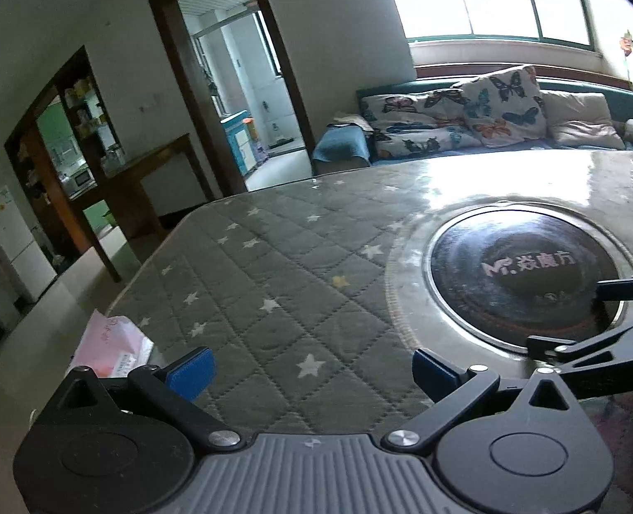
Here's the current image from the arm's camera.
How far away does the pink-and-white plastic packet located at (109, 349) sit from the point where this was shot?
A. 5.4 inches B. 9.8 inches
B.
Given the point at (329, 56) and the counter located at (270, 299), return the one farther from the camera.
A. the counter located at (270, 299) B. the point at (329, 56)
B.
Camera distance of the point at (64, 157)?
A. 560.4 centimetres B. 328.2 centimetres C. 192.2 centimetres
B.
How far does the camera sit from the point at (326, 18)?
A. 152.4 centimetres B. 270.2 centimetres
A.
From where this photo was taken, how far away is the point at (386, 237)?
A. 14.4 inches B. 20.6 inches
A.
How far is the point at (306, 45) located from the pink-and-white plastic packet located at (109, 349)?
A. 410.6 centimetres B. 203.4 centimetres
B.
